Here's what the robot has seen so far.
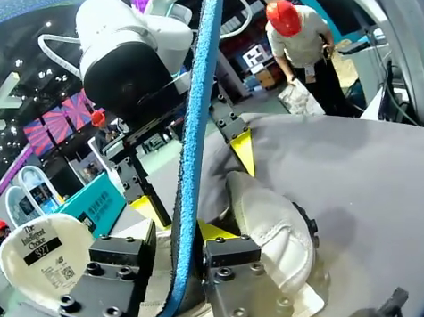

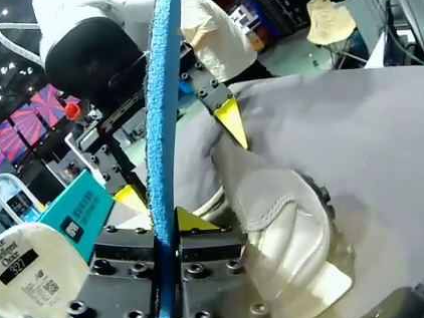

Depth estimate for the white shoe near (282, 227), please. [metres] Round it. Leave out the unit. 0.1
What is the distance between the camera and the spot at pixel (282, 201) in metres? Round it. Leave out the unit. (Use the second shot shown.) 0.1
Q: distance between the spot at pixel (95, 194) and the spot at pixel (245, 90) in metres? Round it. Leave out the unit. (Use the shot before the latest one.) 5.9
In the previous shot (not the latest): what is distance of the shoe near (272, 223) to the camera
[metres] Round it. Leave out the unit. 0.1
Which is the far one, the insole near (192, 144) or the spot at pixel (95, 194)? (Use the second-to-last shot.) spot at pixel (95, 194)
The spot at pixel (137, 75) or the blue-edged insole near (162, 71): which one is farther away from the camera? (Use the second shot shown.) spot at pixel (137, 75)
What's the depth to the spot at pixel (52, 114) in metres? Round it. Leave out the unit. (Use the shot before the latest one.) 5.0
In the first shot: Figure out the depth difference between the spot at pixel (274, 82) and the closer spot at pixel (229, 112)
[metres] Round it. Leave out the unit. 4.8
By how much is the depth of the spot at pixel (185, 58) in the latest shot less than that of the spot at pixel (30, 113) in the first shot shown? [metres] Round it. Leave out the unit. 4.2
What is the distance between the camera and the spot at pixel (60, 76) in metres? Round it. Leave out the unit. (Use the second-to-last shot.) 4.3
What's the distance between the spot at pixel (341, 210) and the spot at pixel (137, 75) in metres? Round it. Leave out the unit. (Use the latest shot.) 0.2
